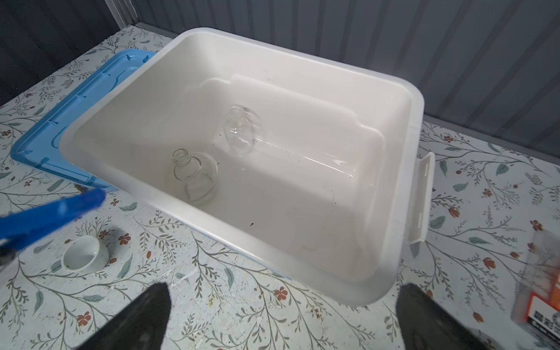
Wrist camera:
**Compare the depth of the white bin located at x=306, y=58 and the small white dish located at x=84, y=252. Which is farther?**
small white dish

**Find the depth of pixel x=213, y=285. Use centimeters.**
32.6

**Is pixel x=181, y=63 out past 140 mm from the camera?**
yes

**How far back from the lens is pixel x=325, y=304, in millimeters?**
310

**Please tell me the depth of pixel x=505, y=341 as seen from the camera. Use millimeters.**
285

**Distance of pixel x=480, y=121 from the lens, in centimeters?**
45.3

